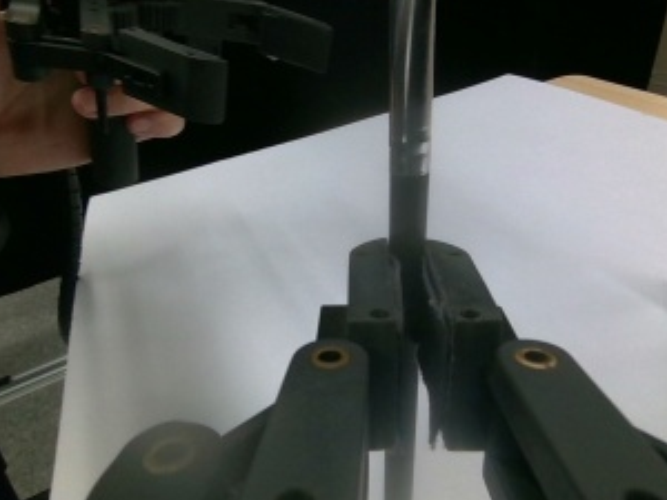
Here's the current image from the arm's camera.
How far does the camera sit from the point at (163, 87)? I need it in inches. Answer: 6.8 in
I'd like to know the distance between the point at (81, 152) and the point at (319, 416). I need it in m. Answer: 0.270 m
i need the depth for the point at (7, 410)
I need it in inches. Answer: 45.5 in
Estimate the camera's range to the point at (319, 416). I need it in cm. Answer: 5.5 cm
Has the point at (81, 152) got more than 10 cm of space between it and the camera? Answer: Yes
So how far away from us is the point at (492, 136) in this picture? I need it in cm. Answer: 43.9 cm
